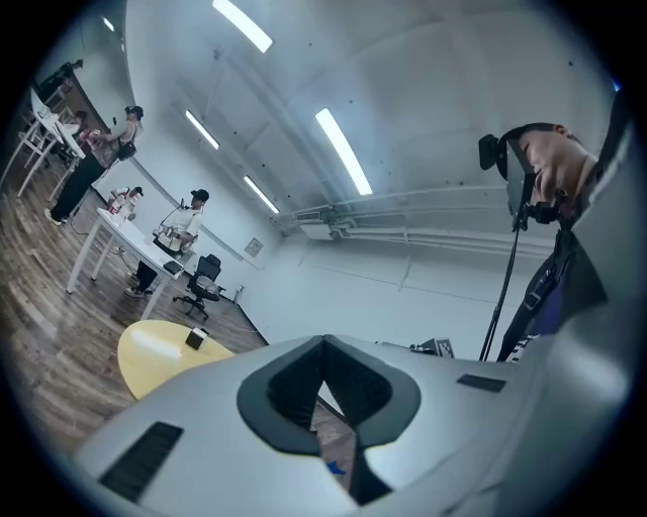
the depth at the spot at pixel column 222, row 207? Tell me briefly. 4.82m or so.
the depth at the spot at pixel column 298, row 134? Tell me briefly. 2.75m or so.
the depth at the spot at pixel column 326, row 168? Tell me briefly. 3.21m or so.
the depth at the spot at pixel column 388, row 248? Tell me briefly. 3.40m or so.
